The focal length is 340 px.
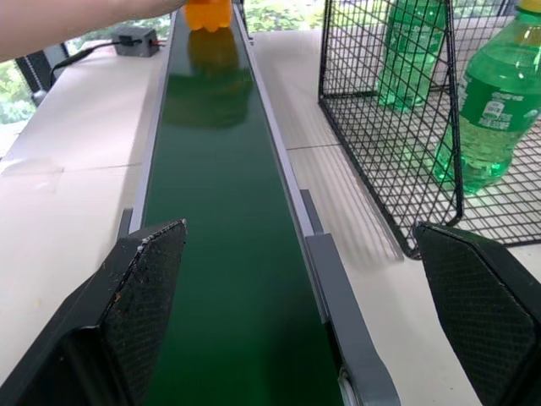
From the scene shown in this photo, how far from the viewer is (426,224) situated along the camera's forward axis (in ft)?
0.317

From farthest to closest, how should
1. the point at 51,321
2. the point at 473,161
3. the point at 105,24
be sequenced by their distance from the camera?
the point at 105,24 → the point at 473,161 → the point at 51,321

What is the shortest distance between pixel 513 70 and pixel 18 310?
14.70 inches

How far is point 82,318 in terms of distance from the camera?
5.6 centimetres

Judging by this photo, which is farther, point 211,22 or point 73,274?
point 211,22

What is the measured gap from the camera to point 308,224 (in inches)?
7.01

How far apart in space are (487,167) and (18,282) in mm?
373

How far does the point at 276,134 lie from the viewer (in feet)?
0.809

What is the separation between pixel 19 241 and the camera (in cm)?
27.1

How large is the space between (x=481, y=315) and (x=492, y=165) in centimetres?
24.9

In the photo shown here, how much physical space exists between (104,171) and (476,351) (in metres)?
0.343

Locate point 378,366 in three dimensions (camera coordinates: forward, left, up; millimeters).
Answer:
(118, -38, -58)

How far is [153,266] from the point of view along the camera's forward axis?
0.076 m

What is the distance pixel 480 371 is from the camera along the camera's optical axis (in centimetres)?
7.1

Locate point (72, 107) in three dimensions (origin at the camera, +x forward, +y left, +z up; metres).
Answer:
(0.435, 0.260, 0.128)

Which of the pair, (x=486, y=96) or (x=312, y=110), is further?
(x=312, y=110)

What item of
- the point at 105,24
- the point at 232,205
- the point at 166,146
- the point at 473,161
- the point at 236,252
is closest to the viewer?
the point at 236,252

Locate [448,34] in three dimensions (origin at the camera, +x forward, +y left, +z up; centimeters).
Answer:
(17.1, -9.2, 8.9)

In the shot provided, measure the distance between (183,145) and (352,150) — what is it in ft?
0.609

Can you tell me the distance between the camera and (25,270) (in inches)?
9.80

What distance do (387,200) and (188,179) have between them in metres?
0.175

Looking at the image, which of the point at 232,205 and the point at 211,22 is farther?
the point at 211,22

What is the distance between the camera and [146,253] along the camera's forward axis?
0.241 ft
